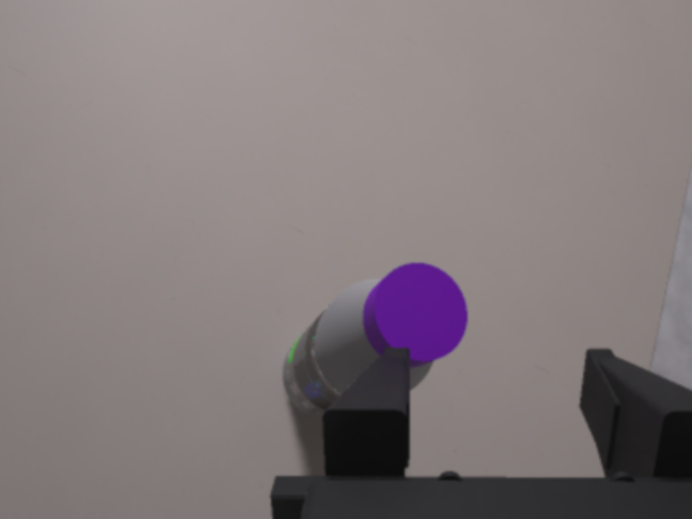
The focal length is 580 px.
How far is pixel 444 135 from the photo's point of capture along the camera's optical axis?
1.186ft

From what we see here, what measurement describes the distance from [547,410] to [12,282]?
0.899ft

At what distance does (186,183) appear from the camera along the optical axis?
12.23 inches

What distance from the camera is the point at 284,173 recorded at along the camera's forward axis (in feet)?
1.069

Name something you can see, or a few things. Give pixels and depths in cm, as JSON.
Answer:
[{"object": "bottle", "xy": [361, 335], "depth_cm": 18.7}]

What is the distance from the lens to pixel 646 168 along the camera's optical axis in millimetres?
398

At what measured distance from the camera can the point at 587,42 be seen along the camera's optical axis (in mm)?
424

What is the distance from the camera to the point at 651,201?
0.389m

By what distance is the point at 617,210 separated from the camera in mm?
378

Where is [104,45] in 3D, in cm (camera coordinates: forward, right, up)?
(32.3, -13.0, 11.7)

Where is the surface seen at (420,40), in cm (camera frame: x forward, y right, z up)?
(38.1, 5.1, 14.9)

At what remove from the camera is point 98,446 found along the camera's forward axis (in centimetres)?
26.6
